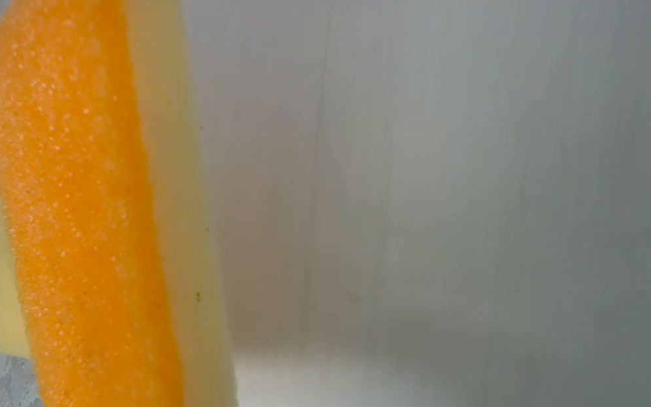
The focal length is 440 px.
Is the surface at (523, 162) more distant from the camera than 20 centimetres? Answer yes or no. No
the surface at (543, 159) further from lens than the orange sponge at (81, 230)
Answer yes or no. Yes
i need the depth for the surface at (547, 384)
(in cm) ~11.3 centimetres
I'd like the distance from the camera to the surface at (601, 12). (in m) ~0.120 metres
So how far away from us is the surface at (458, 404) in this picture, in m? ~0.118 metres
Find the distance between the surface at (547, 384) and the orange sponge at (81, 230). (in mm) ~107 millimetres
